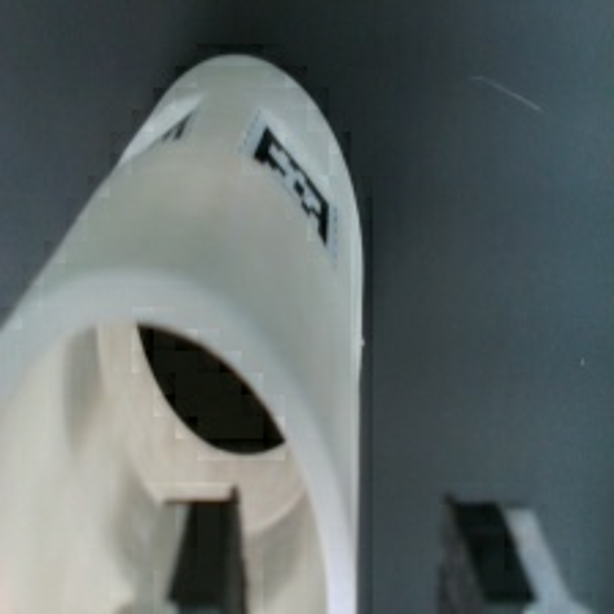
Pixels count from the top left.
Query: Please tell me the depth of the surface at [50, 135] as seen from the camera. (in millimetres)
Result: 152 mm
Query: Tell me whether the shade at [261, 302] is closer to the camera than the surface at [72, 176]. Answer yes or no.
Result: yes
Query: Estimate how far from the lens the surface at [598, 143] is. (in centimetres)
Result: 15 cm
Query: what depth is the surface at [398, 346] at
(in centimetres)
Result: 17 cm
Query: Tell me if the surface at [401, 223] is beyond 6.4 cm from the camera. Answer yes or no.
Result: yes
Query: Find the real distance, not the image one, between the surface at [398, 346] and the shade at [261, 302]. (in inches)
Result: 4 in
